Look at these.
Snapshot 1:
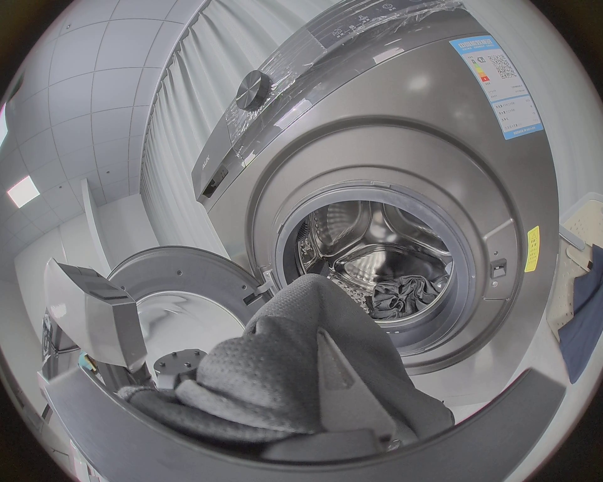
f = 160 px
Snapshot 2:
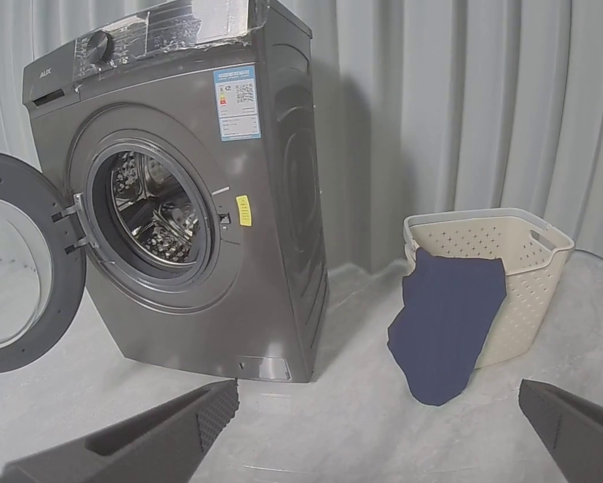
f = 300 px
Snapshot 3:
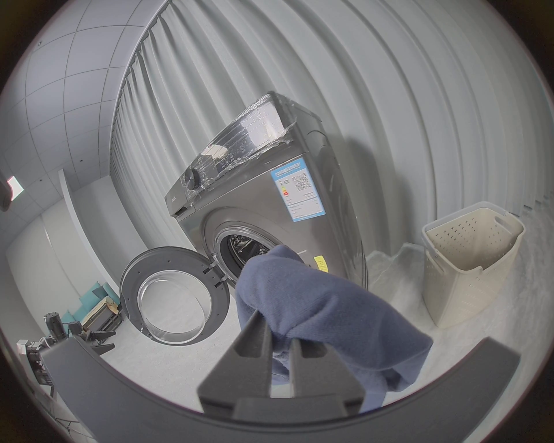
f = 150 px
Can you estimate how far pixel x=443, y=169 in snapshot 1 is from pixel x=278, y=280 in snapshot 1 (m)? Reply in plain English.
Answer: Approximately 0.313 metres.
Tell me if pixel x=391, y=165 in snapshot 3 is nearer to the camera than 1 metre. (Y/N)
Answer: Y.
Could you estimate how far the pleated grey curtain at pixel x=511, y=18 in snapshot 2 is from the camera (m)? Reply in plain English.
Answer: Maybe 0.628 metres.
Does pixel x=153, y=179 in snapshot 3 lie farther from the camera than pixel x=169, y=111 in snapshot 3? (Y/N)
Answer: Y.
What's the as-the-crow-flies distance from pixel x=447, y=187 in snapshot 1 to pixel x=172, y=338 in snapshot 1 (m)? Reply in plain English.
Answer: ~0.478 metres
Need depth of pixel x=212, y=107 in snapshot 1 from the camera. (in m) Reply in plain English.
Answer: 0.820 metres, roughly.
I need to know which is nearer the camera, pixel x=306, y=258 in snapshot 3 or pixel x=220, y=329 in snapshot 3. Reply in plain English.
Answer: The nearer one is pixel x=306, y=258 in snapshot 3.
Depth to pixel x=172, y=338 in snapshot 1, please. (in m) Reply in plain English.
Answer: 0.235 metres.
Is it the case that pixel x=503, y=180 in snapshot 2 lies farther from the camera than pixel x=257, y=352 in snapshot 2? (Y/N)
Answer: Y.
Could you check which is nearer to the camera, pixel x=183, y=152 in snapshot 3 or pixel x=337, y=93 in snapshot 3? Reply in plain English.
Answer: Pixel x=337, y=93 in snapshot 3, it seems.
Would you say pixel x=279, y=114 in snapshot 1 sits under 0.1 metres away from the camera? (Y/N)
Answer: N.
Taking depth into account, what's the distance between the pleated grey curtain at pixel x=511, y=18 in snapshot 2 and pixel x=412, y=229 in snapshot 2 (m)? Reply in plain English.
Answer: About 0.729 metres, straight-line.
